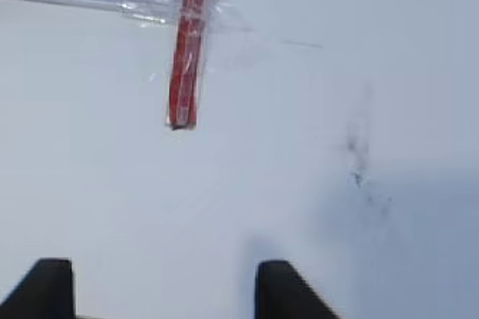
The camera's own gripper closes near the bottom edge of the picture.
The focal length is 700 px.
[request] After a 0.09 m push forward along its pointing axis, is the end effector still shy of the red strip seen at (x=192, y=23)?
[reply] Yes.
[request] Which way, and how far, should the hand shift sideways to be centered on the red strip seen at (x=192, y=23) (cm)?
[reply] 1.3 to the right
